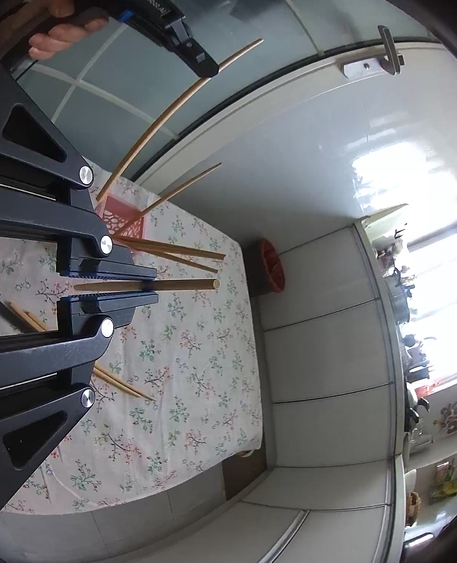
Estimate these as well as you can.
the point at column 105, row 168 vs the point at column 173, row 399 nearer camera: the point at column 173, row 399
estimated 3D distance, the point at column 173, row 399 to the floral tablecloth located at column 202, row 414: 8 cm
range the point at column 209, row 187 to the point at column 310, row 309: 74 cm
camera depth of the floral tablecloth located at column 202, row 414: 39 cm
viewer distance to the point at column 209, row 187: 71 cm
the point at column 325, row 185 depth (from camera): 75 cm
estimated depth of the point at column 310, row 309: 107 cm
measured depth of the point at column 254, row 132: 52 cm
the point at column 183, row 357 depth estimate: 41 cm
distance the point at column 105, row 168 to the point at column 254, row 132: 41 cm
